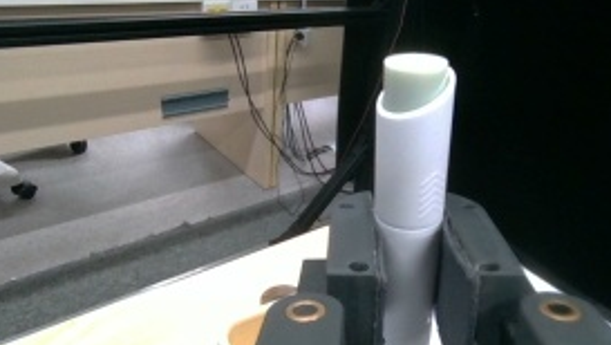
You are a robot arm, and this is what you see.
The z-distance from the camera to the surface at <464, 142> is 1.51 metres.
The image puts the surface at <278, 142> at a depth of 1.77 metres.
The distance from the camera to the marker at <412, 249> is 0.09 metres.
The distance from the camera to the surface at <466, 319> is 0.08 metres.
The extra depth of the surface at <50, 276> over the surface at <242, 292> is 0.88 metres.
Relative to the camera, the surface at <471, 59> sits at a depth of 1.42 metres.
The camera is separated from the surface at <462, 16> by 1.42 metres.
